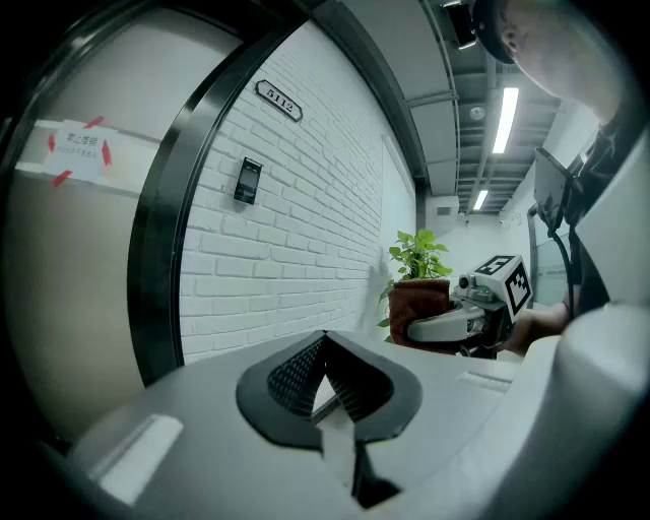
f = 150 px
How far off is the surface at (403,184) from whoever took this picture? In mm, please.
About 2315 mm.

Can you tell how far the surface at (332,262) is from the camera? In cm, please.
About 86.8 cm.

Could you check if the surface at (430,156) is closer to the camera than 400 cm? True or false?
True.

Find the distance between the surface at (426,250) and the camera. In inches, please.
About 55.3 in.

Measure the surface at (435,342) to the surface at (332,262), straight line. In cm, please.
About 73.5 cm.

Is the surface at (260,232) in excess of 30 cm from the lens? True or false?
True.

